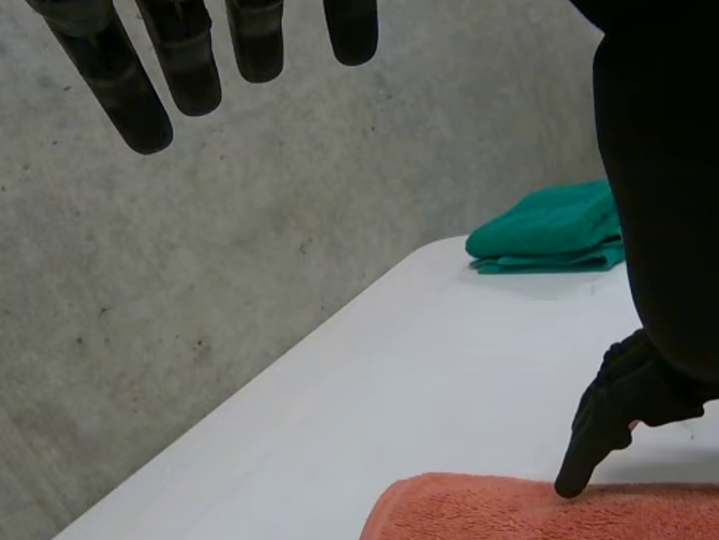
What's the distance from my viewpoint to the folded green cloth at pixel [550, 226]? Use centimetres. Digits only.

61.1

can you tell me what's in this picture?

a white table with a folded green cloth near the far end and a fuzzy orange-pink towel up close, with a black robotic hand touching the towel and more black fingers hanging in at the top.

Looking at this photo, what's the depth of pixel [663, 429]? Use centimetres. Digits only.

34.2

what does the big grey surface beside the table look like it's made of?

bare concrete

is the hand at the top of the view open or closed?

it looks open, with its fingers stretched out.

